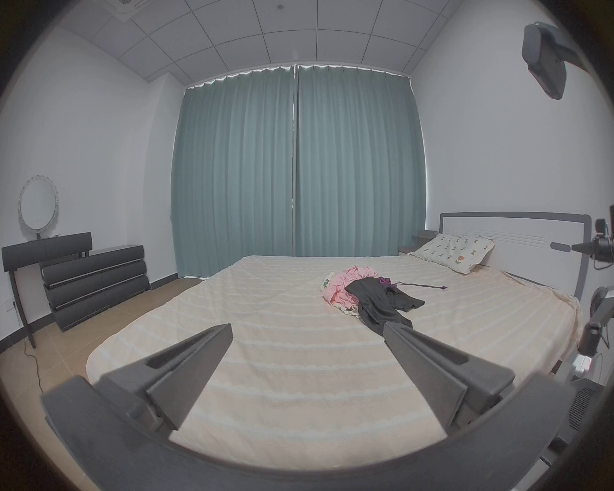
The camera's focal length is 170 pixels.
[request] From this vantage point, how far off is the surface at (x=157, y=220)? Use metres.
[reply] 1.62 m.
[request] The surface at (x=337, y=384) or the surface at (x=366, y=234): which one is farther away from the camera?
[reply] The surface at (x=366, y=234).
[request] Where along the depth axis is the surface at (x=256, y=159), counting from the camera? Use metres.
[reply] 1.74 m.
